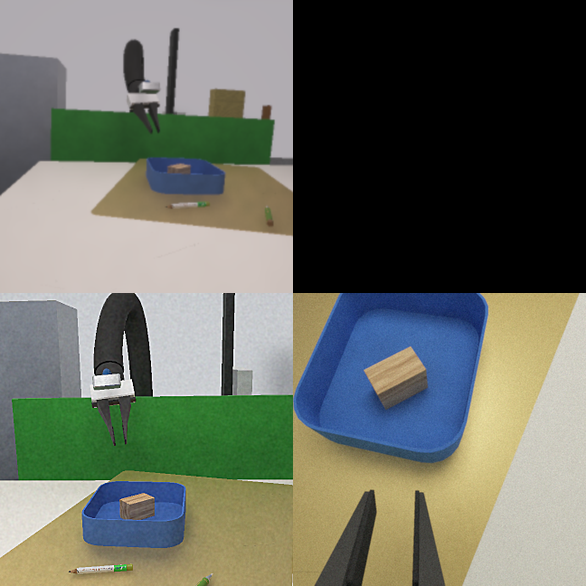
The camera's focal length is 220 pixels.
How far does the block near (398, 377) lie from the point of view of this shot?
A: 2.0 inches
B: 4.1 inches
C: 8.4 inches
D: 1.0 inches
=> C
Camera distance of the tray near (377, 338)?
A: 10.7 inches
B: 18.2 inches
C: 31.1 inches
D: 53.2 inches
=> A
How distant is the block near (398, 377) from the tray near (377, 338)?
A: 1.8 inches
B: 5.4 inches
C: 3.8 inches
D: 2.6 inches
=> C
